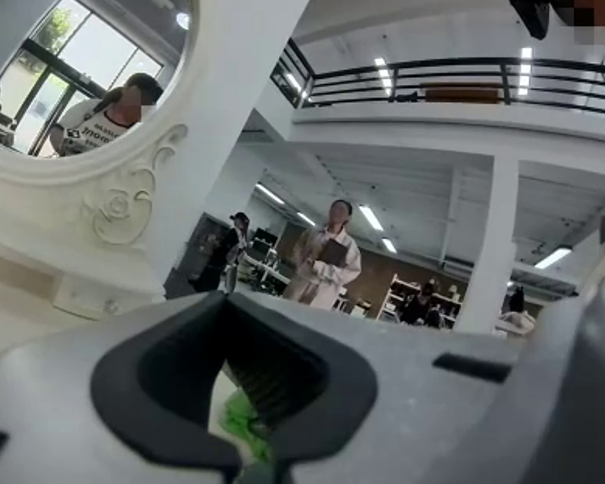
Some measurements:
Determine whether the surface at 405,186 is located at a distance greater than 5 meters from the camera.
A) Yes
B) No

B

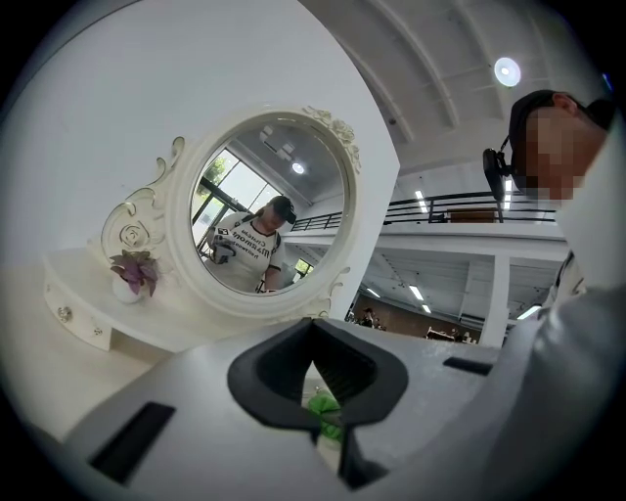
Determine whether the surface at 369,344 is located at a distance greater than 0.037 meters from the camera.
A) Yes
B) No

A

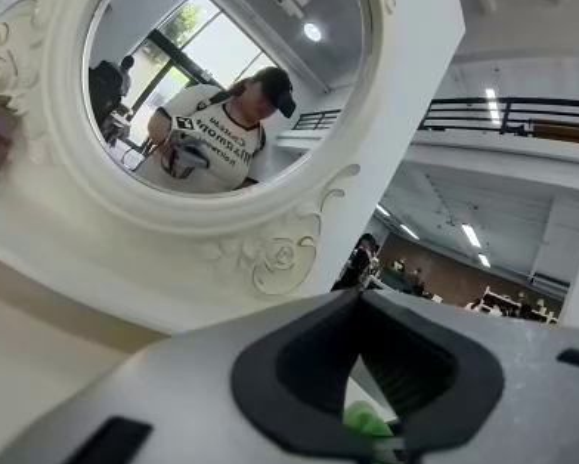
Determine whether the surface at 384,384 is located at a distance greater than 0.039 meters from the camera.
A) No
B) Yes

B

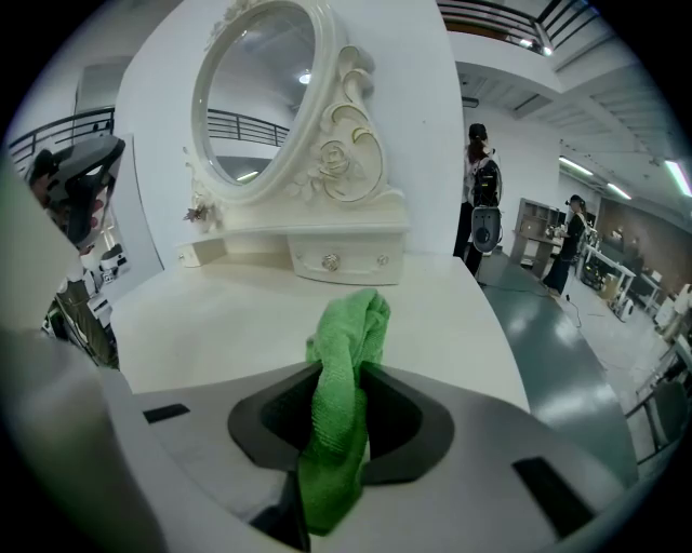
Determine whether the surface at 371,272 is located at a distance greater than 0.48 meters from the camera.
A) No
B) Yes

A

